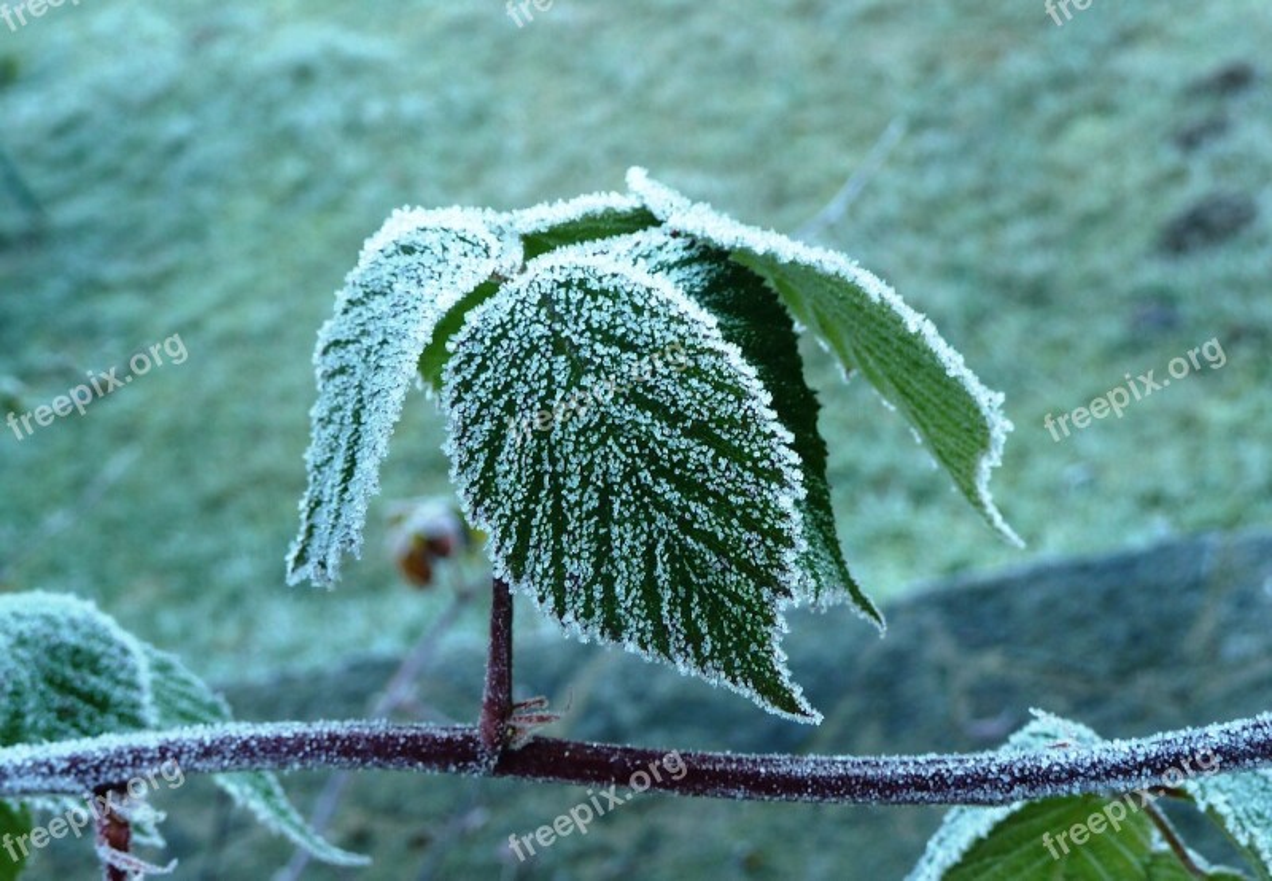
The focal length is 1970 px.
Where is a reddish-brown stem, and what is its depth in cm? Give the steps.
Position in the image: (498, 673)
Endpoints: (492, 765), (503, 581)
Apparent size = sqrt((503 - 492)**2 + (765 - 581)**2) = 184 px
True size ~ 2.4 cm
Distance from the camera = focal length * true size / apparent size = 1970 * 2.4 / 184 = 25.7 cm
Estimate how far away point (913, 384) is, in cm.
27.8
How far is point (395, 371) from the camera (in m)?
0.245
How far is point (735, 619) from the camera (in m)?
0.235
